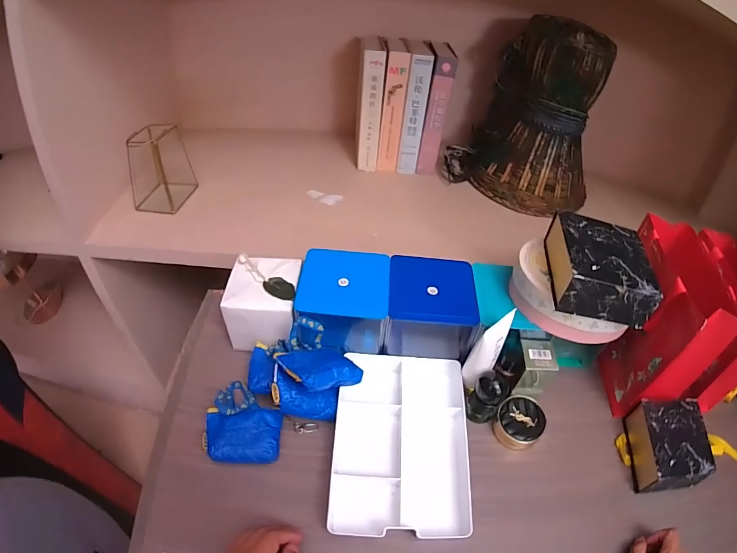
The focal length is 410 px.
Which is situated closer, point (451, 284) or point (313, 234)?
point (451, 284)

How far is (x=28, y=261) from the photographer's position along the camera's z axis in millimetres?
1008

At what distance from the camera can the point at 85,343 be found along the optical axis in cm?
114.0

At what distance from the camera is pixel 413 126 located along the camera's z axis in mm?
775

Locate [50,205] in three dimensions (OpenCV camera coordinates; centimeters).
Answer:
(-58.5, -13.9, 56.9)

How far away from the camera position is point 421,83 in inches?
27.70

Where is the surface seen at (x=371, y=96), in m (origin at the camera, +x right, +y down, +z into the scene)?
(0.003, -0.348, 0.730)

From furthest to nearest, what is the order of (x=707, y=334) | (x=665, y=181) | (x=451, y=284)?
(x=665, y=181) > (x=451, y=284) > (x=707, y=334)

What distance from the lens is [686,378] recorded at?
42.9 centimetres

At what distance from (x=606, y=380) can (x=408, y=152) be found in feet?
1.910

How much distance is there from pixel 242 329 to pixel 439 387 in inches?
11.43

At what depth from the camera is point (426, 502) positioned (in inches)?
16.64

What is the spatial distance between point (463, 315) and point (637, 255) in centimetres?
25.0

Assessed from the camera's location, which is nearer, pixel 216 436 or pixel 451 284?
pixel 216 436

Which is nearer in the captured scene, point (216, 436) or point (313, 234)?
point (216, 436)

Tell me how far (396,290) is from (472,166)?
1.432ft

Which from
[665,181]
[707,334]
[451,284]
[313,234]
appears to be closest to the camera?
[707,334]

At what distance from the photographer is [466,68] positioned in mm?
815

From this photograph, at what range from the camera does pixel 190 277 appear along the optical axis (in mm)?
731

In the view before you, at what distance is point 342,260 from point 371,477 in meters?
0.295

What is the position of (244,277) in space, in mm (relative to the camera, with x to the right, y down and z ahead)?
(-174, 1, 551)

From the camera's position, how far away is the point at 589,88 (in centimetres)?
60.7

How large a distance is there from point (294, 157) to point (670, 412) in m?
0.877
